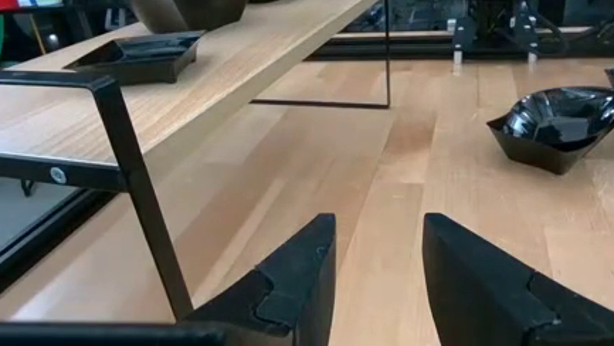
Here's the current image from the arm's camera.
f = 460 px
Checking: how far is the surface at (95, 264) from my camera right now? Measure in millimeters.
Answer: roughly 366 mm
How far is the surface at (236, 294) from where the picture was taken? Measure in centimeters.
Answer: roughly 6.8 cm
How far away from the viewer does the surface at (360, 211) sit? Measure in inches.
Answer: roughly 14.8 in
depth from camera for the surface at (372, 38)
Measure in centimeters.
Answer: roughly 77.5 cm
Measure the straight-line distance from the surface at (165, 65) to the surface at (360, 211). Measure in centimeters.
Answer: roughly 19.5 cm
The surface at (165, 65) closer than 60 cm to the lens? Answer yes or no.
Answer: yes
